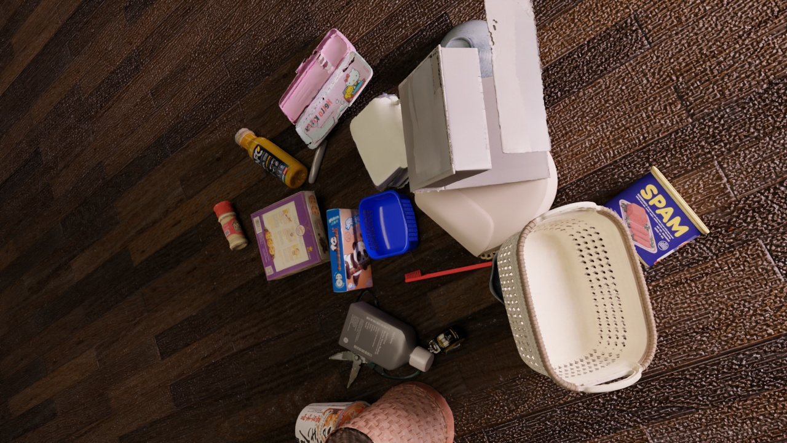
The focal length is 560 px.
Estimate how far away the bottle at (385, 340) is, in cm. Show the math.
Edge pixels: (345, 320), (431, 364)
Real size ≈ 17.6 cm
Size in the image = √((431 - 345)² + (364 - 320)²) = 97 px
Distance = focal length · real size / size in the image = 560 · 17.6 / 97 = 101.6 cm
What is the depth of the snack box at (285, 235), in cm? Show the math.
Edge pixels: (281, 199), (302, 271)
Real size ≈ 14.8 cm
Size in the image = √((302 - 281)² + (271 - 199)²) = 75 px
Distance = focal length · real size / size in the image = 560 · 14.8 / 75 = 110.5 cm
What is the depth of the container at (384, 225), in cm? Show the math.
Edge pixels: (382, 192), (396, 255)
Real size ≈ 11.8 cm
Size in the image = √((396 - 382)² + (255 - 192)²) = 65 px
Distance = focal length · real size / size in the image = 560 · 11.8 / 65 = 101.7 cm
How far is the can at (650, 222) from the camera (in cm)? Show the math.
Edge pixels: (627, 187), (676, 249)
Real size ≈ 11.3 cm
Size in the image = √((676 - 627)² + (249 - 187)²) = 79 px
Distance = focal length · real size / size in the image = 560 · 11.3 / 79 = 80.1 cm
